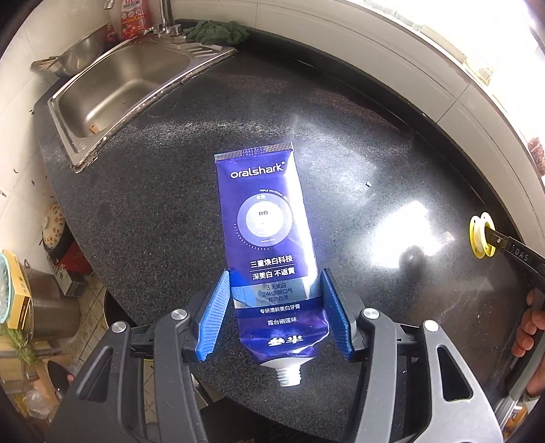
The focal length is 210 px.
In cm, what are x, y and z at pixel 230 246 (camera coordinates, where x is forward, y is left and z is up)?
(12.1, 2.4, -1.4)

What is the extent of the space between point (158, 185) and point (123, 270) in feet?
0.373

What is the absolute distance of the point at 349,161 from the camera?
0.280m

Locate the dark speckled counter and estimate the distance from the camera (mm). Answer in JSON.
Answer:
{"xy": [376, 141], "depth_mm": 303}

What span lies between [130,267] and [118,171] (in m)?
0.145

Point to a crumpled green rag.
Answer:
(217, 31)

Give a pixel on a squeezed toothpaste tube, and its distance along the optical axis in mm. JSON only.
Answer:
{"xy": [269, 252], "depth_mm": 119}

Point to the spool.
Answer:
(481,235)

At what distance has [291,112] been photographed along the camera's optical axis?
303mm

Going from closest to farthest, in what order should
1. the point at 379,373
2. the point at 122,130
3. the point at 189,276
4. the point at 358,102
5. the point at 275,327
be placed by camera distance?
1. the point at 379,373
2. the point at 275,327
3. the point at 189,276
4. the point at 122,130
5. the point at 358,102

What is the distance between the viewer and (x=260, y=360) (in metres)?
0.102

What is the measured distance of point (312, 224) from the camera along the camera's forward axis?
24.0 cm

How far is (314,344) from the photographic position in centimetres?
10.5

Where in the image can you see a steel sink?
[110, 90]

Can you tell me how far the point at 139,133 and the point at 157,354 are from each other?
0.333 metres

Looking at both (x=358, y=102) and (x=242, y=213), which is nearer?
(x=242, y=213)

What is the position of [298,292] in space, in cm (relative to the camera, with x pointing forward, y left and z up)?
(11.3, -1.5, -4.0)

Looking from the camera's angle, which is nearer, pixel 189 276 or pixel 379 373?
pixel 379 373

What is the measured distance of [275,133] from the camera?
0.283 m

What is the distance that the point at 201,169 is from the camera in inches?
9.91

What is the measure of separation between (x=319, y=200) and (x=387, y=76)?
316 millimetres

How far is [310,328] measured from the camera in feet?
0.353
